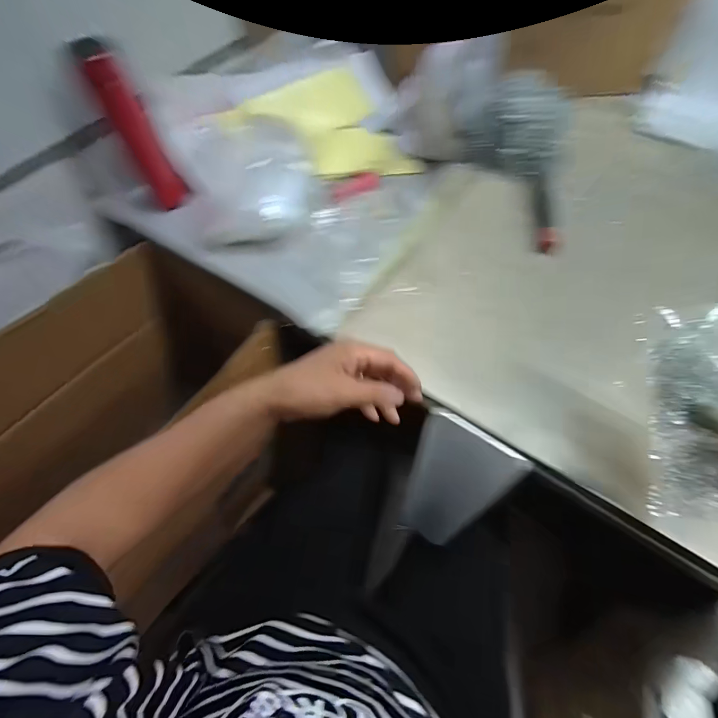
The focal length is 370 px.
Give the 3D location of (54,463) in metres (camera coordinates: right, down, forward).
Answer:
(-0.594, 0.205, 0.729)

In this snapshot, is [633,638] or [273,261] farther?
[633,638]

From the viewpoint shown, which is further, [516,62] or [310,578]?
[516,62]

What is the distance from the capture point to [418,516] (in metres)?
0.482

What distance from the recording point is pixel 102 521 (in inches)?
11.76

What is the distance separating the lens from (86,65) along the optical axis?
1.579 feet

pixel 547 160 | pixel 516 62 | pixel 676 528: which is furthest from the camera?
pixel 516 62

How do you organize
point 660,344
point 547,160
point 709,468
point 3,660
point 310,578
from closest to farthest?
point 3,660
point 709,468
point 660,344
point 547,160
point 310,578

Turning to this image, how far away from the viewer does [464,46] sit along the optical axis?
57.2cm

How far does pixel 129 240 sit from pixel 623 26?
1069 mm

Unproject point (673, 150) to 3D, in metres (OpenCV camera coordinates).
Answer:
(0.595, -0.395, 0.707)

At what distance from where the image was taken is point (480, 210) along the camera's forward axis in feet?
2.004

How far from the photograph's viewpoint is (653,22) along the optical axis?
0.715 m

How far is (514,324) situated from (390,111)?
1.770ft

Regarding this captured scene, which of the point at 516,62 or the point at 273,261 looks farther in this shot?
the point at 516,62

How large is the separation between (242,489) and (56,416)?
362 mm

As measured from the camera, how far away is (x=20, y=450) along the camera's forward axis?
657 millimetres

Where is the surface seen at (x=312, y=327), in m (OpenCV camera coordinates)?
(-0.068, -0.046, 0.540)

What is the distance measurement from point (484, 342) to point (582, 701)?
2.294ft

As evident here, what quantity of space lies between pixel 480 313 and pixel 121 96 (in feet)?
1.941

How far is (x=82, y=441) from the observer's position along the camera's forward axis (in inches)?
29.87

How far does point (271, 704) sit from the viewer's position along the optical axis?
235 mm

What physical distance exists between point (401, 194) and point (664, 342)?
1.452ft
